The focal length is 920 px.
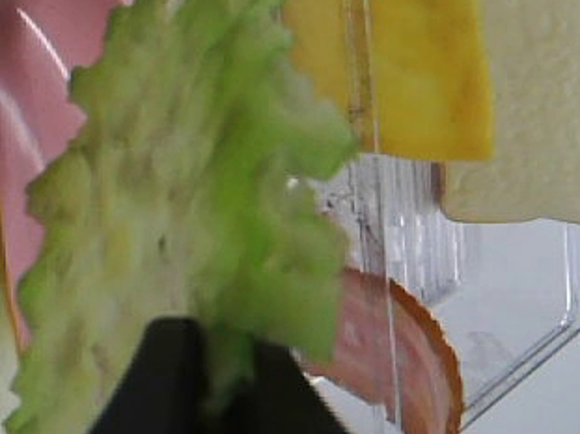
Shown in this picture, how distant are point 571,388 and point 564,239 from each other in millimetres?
169

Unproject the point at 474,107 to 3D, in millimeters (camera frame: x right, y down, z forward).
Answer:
(47, -28, 238)

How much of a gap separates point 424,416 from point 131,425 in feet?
0.620

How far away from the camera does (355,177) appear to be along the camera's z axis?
0.882ft

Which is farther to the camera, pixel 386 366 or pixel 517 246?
pixel 517 246

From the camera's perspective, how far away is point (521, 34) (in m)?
0.336

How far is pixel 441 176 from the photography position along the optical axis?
0.375 meters

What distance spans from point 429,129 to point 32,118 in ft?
0.340

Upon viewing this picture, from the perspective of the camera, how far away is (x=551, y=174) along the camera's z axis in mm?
347

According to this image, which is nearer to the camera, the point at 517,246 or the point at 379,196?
the point at 379,196

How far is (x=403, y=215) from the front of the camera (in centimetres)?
36.8

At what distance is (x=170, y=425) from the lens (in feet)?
0.296

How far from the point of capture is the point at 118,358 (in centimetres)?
13.5

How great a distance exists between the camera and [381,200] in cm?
26.5

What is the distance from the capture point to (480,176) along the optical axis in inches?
14.29

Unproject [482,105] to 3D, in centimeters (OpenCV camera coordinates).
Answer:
(4.8, -2.9, 23.7)

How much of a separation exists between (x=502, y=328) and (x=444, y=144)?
0.515 ft

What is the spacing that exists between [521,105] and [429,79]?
0.369 ft

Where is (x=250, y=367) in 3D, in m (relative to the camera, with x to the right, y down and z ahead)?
(-0.004, 0.016, 0.103)
